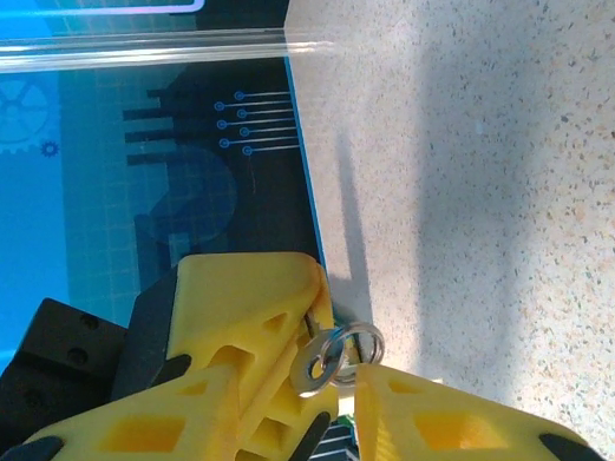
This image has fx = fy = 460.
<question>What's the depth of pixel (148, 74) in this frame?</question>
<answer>82 centimetres</answer>
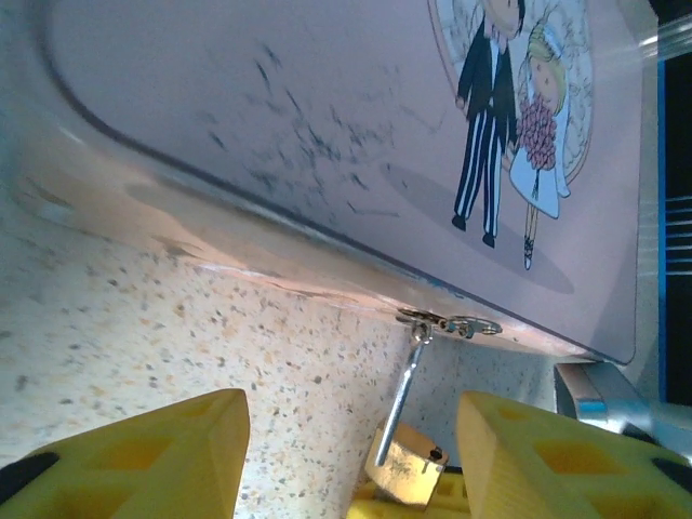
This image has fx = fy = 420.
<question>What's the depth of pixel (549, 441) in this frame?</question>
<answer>7 centimetres</answer>
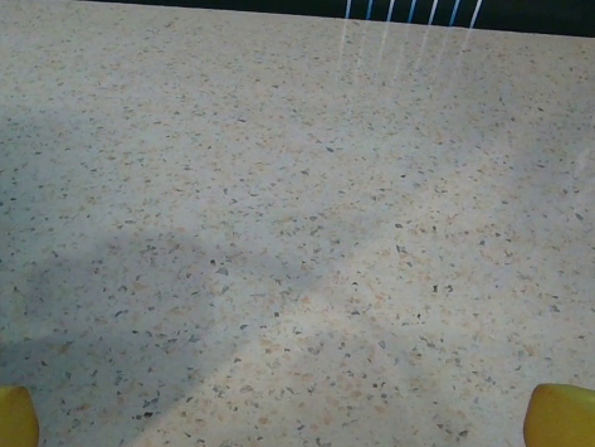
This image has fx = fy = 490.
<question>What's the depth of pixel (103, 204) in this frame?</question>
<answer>24 centimetres</answer>
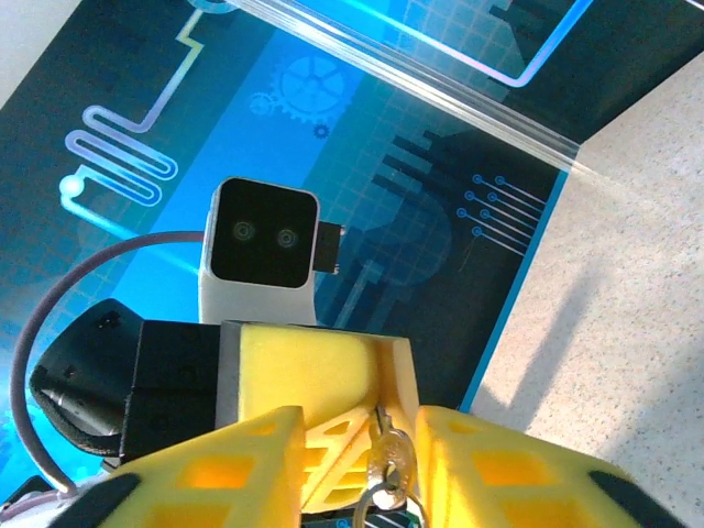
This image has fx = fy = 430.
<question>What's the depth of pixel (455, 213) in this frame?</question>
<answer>78 centimetres</answer>
